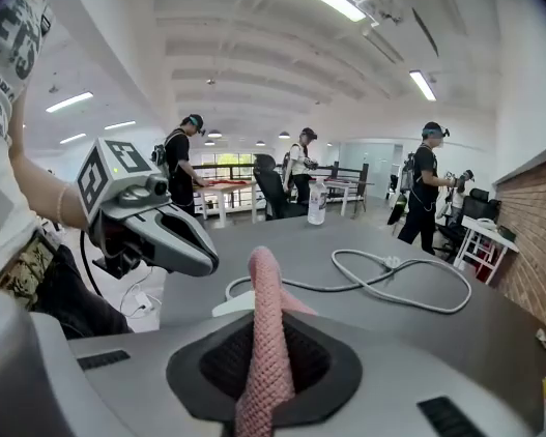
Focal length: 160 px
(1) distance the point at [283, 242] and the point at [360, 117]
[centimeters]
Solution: approx. 595.7 cm
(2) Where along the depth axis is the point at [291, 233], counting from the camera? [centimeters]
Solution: approx. 58.9 cm
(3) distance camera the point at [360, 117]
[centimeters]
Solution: approx. 439.6 cm
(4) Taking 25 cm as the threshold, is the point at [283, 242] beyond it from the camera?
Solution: yes
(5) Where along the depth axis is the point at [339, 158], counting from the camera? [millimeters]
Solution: approx. 5559 mm
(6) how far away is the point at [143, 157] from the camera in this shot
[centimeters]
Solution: approx. 16.3 cm
